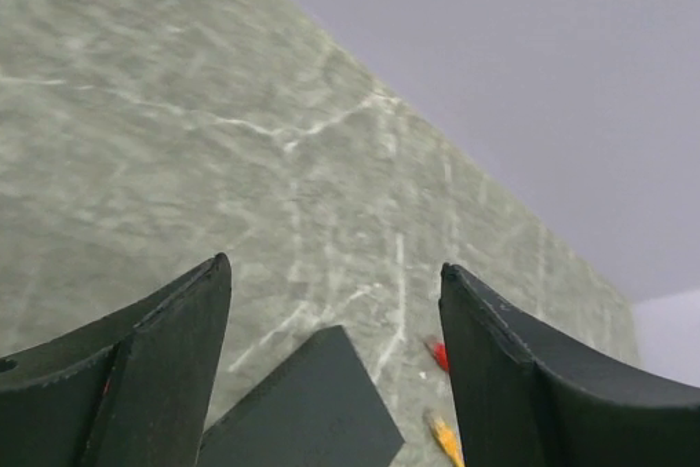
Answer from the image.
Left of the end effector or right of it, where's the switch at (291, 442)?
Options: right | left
left
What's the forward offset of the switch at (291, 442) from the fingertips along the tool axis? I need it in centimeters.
1.3 cm
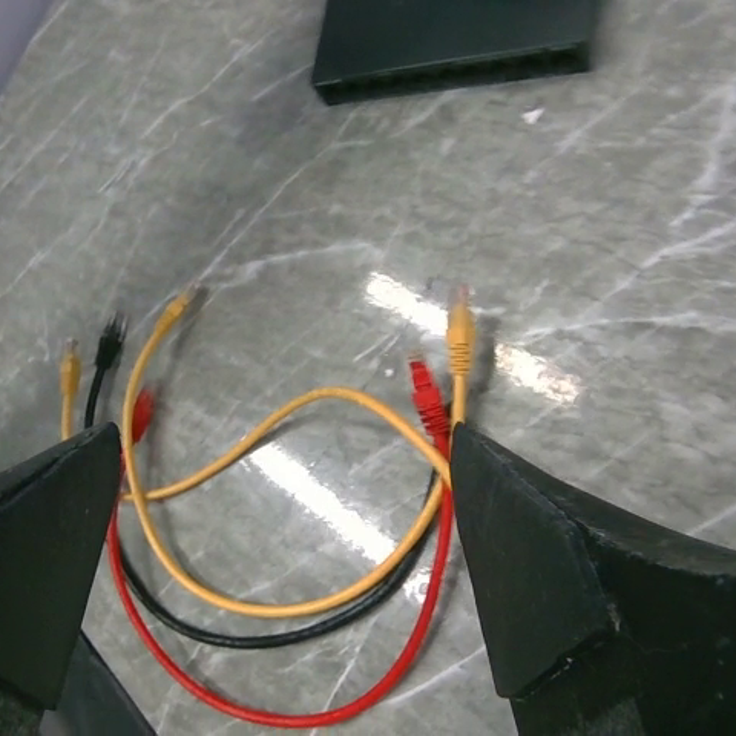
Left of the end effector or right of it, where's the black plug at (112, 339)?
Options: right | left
left
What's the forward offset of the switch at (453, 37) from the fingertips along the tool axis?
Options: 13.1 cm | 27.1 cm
27.1 cm
